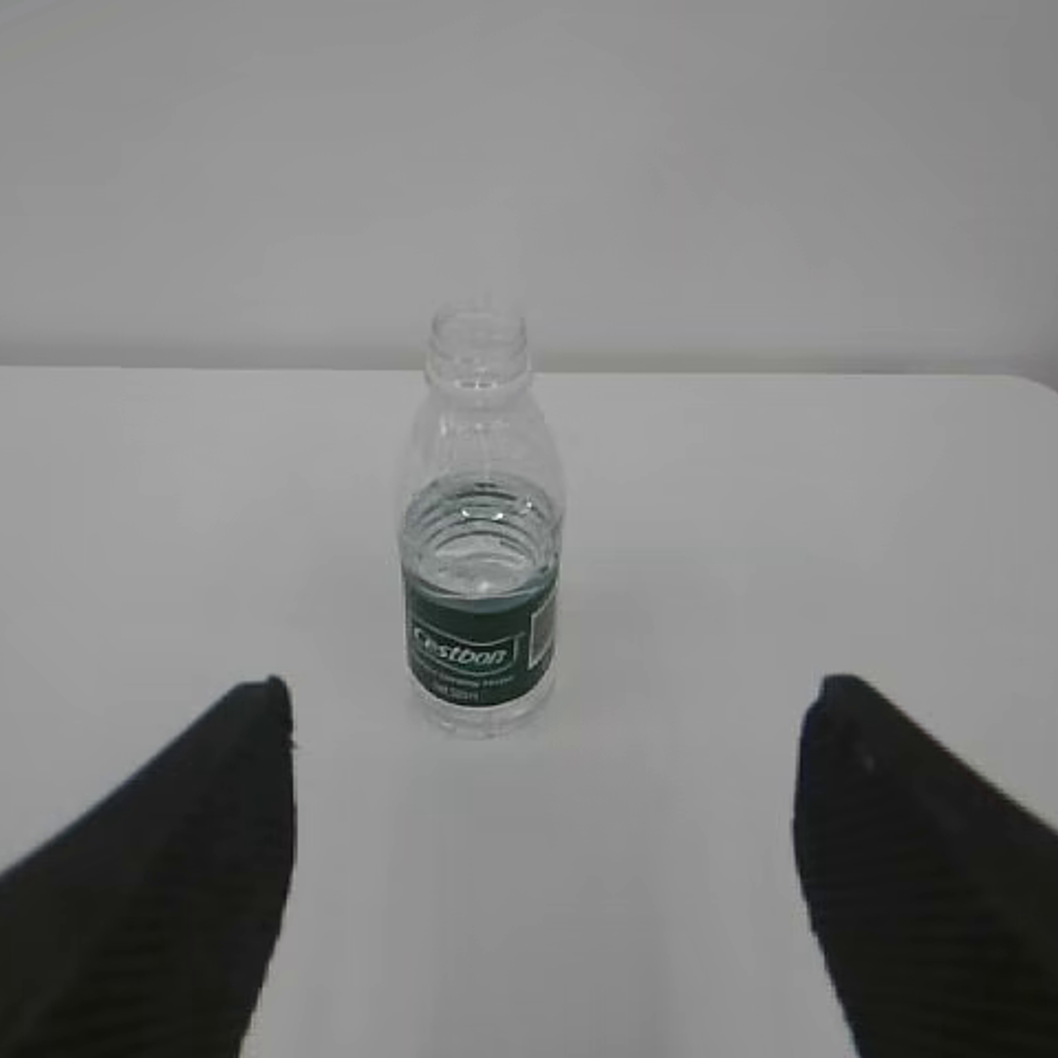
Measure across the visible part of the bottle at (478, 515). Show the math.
Actual size ≈ 5.6 cm
Edges: (400, 515), (563, 515)
Size in pixels = 563 − 400 = 163 px
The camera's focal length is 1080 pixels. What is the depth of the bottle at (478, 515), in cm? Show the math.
Depth = focal length × actual size / size in pixels = 1080 × 5.6 / 163 = 37.1 cm
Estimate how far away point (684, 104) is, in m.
0.52
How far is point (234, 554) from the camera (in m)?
0.50
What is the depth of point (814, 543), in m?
0.52
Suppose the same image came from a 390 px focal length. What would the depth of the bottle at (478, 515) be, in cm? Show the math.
Depth = focal length × actual size / size in pixels = 390 × 5.6 / 163 = 13.4 cm
